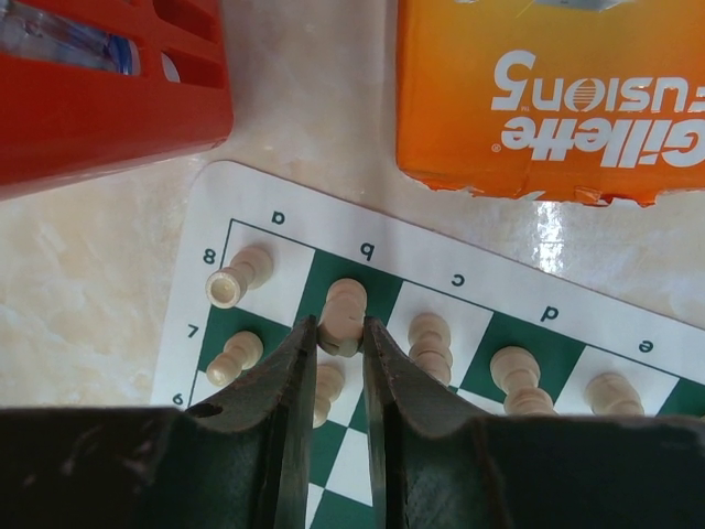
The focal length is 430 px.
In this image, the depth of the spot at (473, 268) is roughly 0.165m.
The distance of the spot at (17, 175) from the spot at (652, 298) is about 0.188m.
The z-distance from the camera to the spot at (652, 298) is 0.158m.
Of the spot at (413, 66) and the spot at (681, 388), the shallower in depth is the spot at (413, 66).
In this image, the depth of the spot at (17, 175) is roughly 0.065m.
